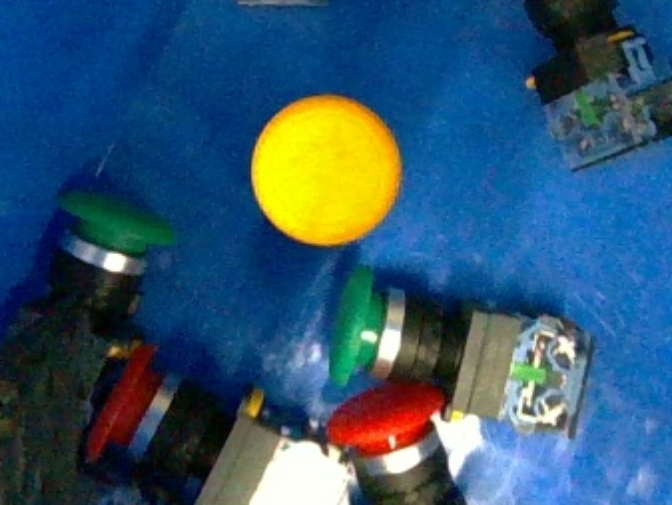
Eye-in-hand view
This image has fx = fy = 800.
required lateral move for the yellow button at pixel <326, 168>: left
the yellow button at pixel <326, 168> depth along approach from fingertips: 9.3 cm
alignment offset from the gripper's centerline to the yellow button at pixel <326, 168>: 1.1 cm left; 3.4 cm down
